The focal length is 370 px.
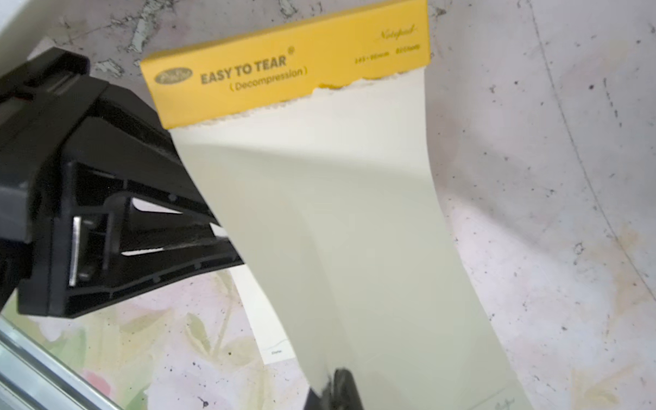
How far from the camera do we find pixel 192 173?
0.119 meters

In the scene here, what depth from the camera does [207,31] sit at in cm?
18.9

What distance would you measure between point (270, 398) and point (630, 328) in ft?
0.640

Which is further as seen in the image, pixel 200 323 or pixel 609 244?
pixel 200 323

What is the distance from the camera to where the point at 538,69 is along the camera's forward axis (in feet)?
0.533

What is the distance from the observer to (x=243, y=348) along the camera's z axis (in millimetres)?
225

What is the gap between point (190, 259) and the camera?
148mm

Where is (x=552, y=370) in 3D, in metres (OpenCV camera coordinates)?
(0.114, 0.078, 0.190)

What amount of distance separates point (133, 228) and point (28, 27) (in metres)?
0.079

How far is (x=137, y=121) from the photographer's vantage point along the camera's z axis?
134mm

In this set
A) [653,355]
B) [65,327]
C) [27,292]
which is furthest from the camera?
[65,327]

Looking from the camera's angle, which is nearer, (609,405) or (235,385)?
(609,405)

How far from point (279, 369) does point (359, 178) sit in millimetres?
138

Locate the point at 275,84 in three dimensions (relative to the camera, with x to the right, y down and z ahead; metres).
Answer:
(-0.017, -0.037, 0.117)

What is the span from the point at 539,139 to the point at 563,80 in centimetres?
2.6

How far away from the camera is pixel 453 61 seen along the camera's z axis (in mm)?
169

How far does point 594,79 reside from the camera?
15.9 centimetres

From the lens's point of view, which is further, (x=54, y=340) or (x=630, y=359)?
(x=54, y=340)

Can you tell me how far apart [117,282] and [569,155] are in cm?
19.7

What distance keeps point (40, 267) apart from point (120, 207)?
30mm

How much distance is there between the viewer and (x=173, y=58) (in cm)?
10.8

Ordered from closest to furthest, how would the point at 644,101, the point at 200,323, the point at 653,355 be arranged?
the point at 644,101, the point at 653,355, the point at 200,323

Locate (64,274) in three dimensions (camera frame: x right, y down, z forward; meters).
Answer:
(-0.087, 0.021, 0.121)
